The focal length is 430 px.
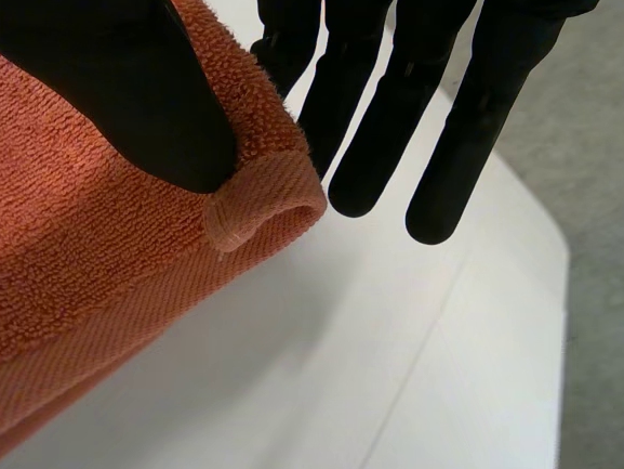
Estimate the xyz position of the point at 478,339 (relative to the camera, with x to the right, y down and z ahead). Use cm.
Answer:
(11.9, 7.5, 30.8)

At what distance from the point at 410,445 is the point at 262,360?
0.315 feet

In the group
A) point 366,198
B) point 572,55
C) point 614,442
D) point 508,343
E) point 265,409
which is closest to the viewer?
point 366,198

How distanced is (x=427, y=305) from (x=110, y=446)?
21.1 cm

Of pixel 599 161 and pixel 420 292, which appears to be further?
pixel 599 161

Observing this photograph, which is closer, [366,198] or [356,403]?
[366,198]

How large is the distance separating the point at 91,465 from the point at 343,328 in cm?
13.3

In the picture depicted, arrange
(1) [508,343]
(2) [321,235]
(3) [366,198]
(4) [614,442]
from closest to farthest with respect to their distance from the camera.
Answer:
(3) [366,198] → (2) [321,235] → (1) [508,343] → (4) [614,442]

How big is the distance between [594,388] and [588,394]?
0.016 meters

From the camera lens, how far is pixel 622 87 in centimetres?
47.4

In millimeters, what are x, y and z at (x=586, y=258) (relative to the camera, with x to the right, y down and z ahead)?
(364, 31, 574)

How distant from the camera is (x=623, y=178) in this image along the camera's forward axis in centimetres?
51.3

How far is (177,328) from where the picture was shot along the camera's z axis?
0.176m

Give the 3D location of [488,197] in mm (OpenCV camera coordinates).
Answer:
(190, -40, 465)

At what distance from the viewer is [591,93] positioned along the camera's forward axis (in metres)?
0.491

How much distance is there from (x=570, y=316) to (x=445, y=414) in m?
0.472

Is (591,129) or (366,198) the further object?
(591,129)

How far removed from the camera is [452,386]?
10.48 inches

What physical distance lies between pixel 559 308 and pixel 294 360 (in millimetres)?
343

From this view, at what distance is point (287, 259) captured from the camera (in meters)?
0.234

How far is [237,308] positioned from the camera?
19.9cm

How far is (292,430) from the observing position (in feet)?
0.611

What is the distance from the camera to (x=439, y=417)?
246 mm
